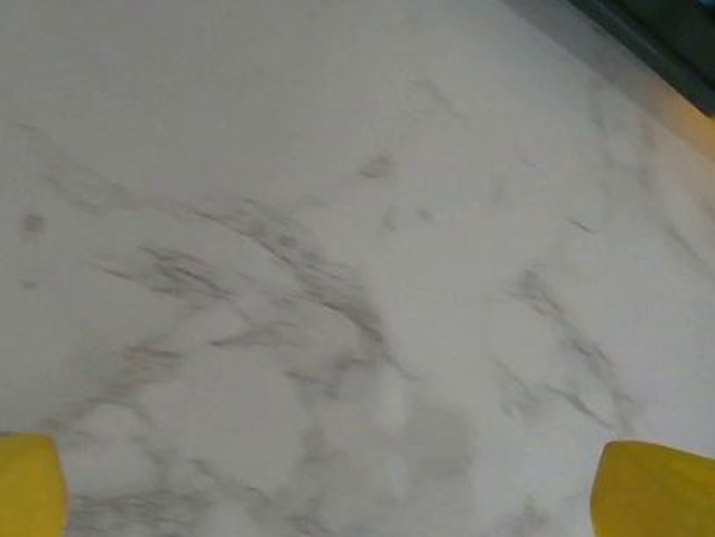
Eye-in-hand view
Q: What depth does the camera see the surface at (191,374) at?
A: I'd say 8.3 in.
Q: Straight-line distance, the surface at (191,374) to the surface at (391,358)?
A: Roughly 2.9 in.
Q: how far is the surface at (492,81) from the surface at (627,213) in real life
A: I'd say 3.8 in.
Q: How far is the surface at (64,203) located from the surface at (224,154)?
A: Roughly 2.0 in in a straight line.
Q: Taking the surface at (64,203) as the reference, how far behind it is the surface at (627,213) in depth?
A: 5.0 in, approximately.
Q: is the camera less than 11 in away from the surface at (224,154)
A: Yes.
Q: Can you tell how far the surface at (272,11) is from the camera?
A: It's roughly 8.8 in from the lens.
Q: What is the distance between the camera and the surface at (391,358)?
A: It's about 9.9 in away.
